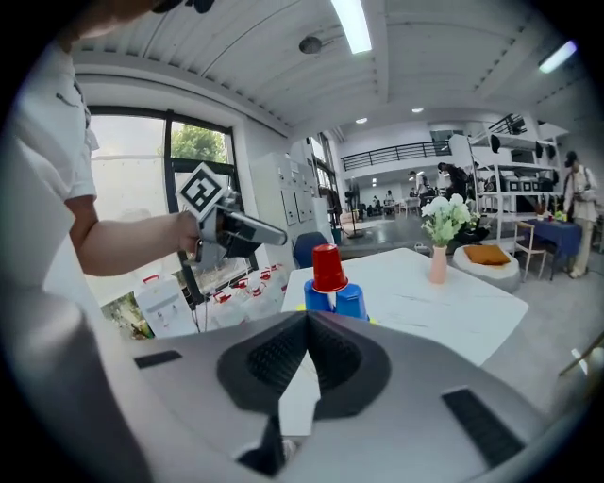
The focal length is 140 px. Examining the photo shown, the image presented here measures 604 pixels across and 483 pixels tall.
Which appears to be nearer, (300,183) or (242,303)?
(242,303)

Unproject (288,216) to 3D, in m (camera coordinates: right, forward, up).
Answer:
(-0.228, 1.704, 0.285)

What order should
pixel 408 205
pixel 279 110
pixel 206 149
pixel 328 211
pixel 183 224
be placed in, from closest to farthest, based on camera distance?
pixel 183 224, pixel 206 149, pixel 279 110, pixel 328 211, pixel 408 205

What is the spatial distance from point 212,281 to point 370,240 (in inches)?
117.85

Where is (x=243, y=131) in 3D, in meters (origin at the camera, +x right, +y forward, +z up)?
(-0.904, 1.622, 1.529)

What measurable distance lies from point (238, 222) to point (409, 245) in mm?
2760

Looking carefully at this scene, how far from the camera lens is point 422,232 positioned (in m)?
2.72

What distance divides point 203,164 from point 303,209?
1.89 metres

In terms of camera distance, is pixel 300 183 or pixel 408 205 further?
pixel 408 205

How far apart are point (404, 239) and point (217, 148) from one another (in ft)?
11.95

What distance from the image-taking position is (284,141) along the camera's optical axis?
8.247ft

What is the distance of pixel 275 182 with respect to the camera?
5.228 feet

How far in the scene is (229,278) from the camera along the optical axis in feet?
5.95

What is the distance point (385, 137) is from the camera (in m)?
4.79

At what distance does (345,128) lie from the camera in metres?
5.40

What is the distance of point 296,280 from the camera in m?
0.68

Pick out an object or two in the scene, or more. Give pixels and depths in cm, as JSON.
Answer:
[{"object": "red cup", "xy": [327, 269], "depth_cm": 25.5}]

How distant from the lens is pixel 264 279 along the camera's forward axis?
140.5 cm
